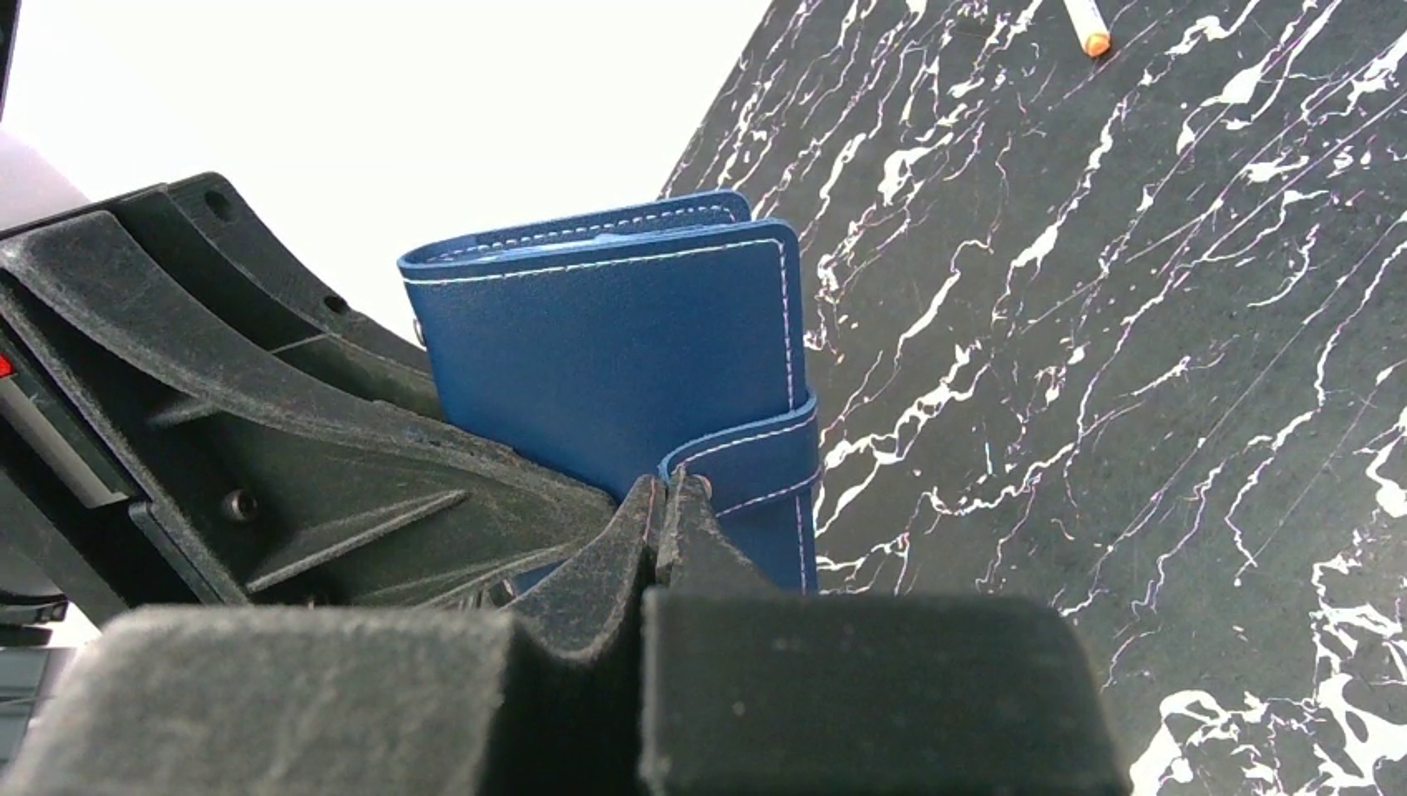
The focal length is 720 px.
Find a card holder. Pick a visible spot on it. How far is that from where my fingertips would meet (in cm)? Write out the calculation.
Where the fingertips would meet: pixel (666, 490), depth ≈ 14.9 cm
Card holder: pixel (613, 319), depth ≈ 14.2 cm
Forward = object depth - fingertip depth = 14.2 - 14.9 = -0.7 cm
Right of the fingertips ≈ -1.0 cm
Down from the fingertips ≈ -3.5 cm
Straight-line distance = sqrt(forward^2 + right^2 + down^2) = sqrt((-0.7)^2 + (-1.0)^2 + (-3.5)^2) = 3.7 cm
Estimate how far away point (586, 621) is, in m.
0.073
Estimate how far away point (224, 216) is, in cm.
16.0
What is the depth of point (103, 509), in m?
0.137
